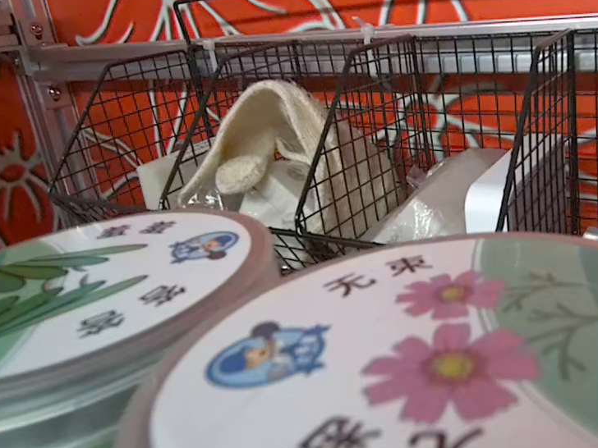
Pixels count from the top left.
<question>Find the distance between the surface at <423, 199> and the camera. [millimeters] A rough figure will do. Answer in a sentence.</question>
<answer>The camera is 283 mm from the surface at <423, 199>.</answer>
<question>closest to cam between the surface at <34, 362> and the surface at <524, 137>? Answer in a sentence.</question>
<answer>The surface at <34, 362> is nearer the lens.</answer>
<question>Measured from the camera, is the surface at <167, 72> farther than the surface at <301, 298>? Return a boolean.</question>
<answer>true</answer>
